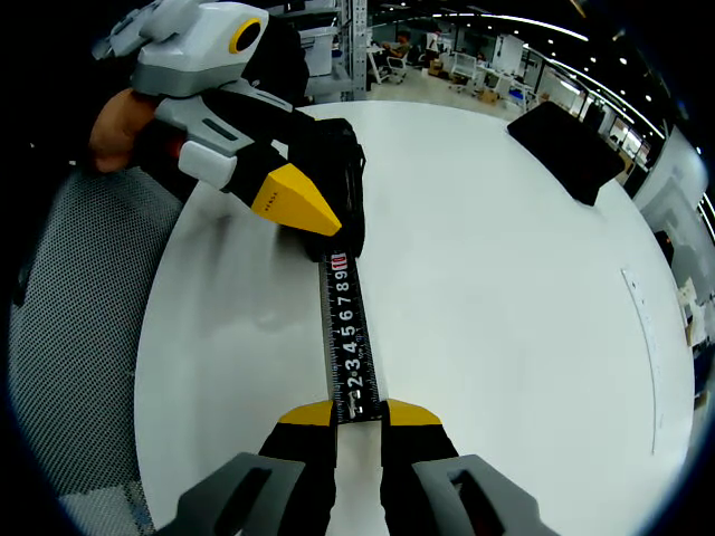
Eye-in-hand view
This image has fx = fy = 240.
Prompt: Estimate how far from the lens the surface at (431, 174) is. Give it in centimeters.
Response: 23.8

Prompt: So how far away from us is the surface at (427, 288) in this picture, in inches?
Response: 6.5

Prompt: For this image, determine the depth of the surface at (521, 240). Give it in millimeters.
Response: 189

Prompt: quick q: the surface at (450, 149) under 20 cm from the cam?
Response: No

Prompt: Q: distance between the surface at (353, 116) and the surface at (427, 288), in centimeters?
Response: 34.9

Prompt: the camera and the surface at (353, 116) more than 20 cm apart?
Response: Yes

